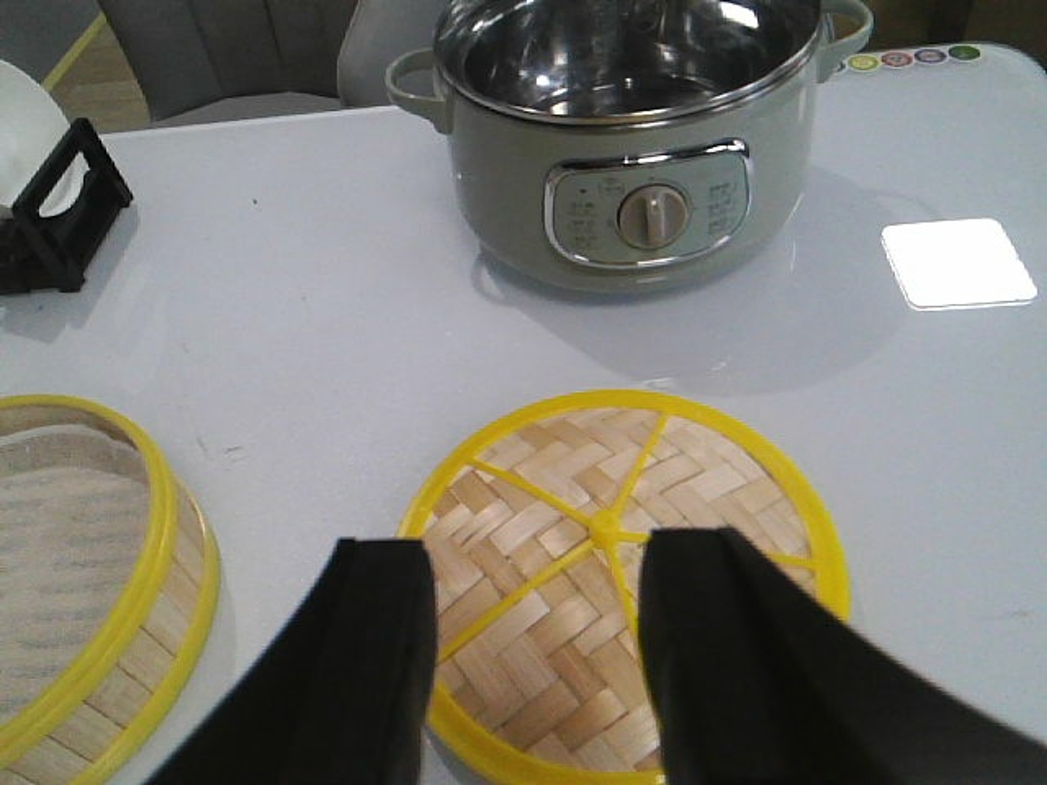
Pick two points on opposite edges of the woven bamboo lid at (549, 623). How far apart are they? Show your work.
True size ≈ 22.0 cm
Edges: (435, 728), (756, 435)
Size in pixels = sqrt((756 - 435)^2 + (728 - 435)^2) = 435 px
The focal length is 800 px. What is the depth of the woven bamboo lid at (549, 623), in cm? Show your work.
Distance = focal length * true size / size in pixels = 800 * 22.0 / 435 = 40.5 cm
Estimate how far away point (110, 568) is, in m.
0.415
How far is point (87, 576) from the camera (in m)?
0.414
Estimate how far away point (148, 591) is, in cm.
36.7
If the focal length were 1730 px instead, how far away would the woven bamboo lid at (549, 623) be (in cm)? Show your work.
Distance = focal length * true size / size in pixels = 1730 * 22.0 / 435 = 87.5 cm
